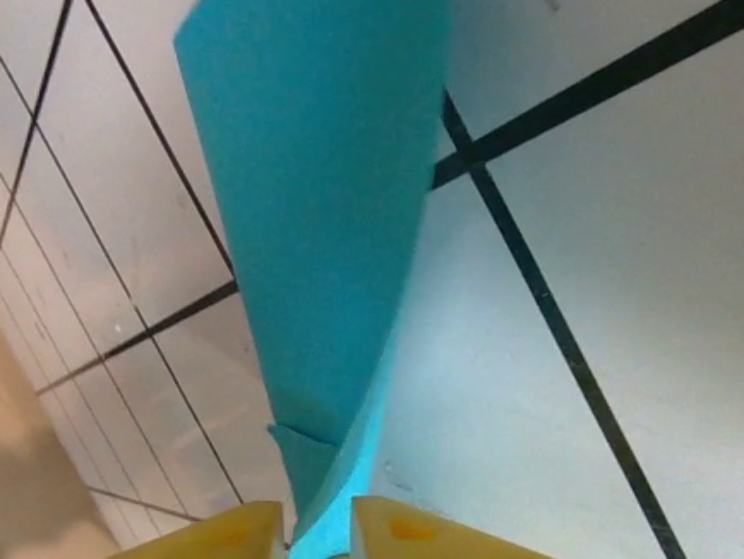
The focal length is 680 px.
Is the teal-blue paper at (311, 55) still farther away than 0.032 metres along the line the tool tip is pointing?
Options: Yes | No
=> Yes
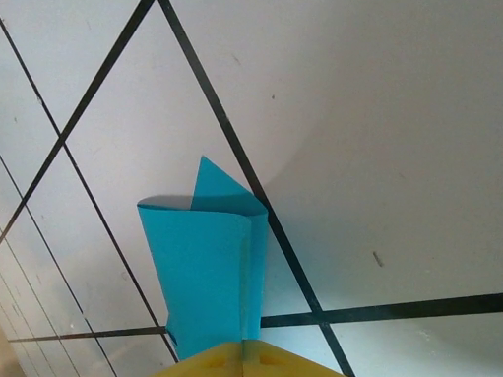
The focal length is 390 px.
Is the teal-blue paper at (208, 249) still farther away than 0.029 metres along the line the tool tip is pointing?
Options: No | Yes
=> Yes
